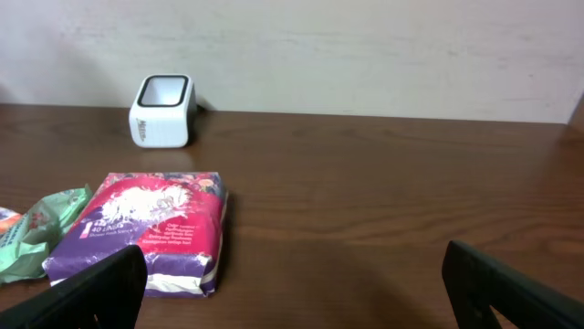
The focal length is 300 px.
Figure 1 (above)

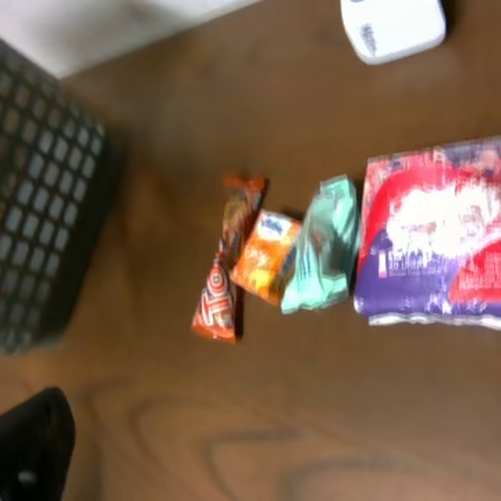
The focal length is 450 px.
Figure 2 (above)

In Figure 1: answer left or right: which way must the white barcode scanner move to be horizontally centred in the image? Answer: right
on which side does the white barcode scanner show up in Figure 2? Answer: right
